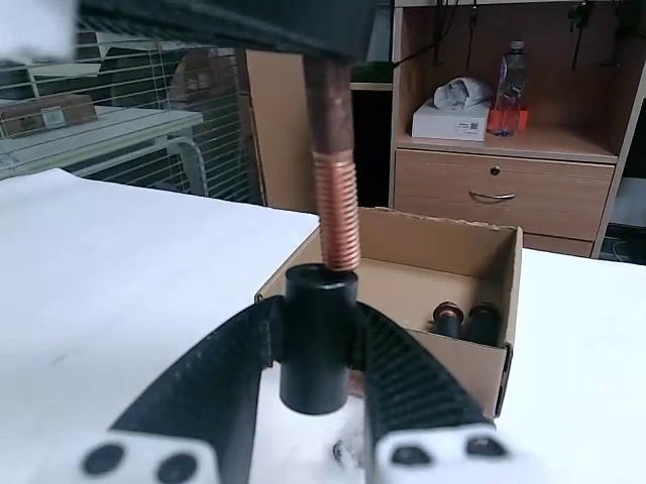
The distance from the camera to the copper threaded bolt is 10.6 centimeters.
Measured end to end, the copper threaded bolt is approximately 5.4 centimeters.
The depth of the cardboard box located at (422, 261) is 41.0 centimeters.
